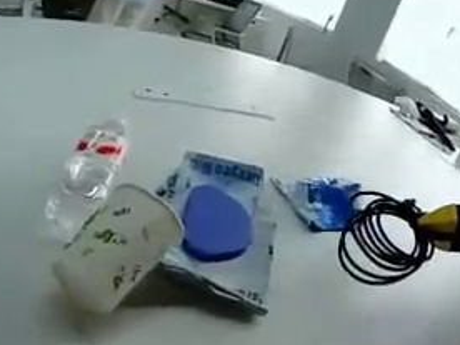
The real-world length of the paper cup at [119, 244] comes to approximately 9.3 centimetres.
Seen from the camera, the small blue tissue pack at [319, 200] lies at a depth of 46.7 centimetres.
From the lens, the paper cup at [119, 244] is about 22.7 centimetres away.
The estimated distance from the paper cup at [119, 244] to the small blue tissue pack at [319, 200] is 32.7 centimetres.
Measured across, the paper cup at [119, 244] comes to 5.4 centimetres.
